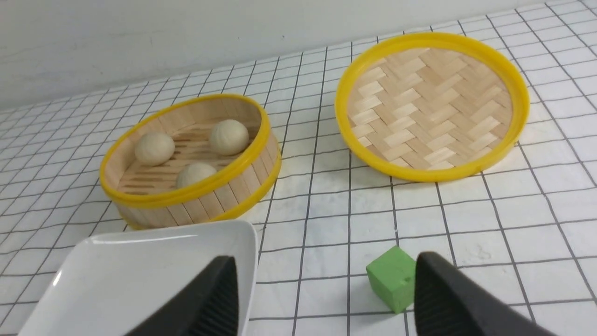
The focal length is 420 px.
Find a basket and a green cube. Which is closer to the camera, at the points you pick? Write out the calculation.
Basket: pixel (156, 206), depth ≈ 46.7 cm
Green cube: pixel (390, 269), depth ≈ 34.3 cm
Depths: 34.3 < 46.7
Closer: green cube
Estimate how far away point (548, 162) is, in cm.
43.5
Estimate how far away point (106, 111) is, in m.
0.842
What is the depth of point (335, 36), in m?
0.803
